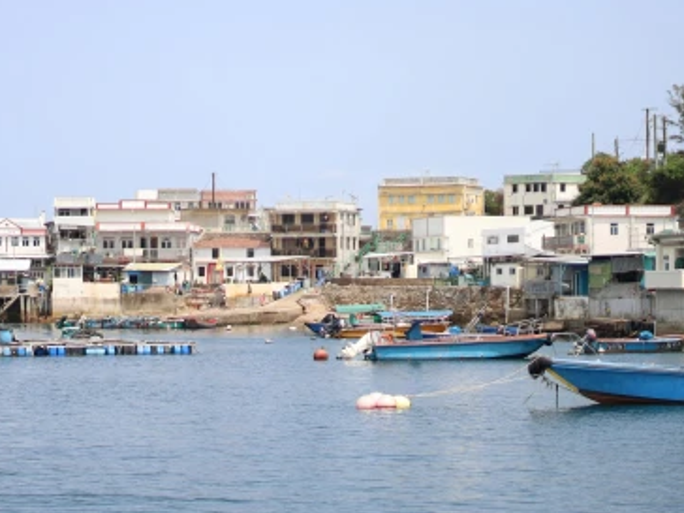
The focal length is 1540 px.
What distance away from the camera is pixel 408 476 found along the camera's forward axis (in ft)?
111

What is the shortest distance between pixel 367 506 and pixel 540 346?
44385 mm

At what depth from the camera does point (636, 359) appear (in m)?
70.0

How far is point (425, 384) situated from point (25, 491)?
29692mm

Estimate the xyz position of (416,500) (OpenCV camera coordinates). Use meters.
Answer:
(1.45, 4.79, 30.45)

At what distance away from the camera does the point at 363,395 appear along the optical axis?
2125 inches

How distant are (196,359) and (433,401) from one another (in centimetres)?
2629

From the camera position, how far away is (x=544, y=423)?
4482cm

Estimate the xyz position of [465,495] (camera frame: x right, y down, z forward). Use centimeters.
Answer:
(247, 480, 3130)

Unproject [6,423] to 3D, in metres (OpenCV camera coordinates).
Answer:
(-10.02, 5.01, 45.68)

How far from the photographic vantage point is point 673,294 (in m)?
80.1

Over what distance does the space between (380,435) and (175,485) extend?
10.9 meters

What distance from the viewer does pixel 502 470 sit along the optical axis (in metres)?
35.0

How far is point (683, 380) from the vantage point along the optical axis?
154 ft

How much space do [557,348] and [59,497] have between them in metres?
50.4

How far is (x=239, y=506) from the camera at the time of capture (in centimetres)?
2959

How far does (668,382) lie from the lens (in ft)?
155
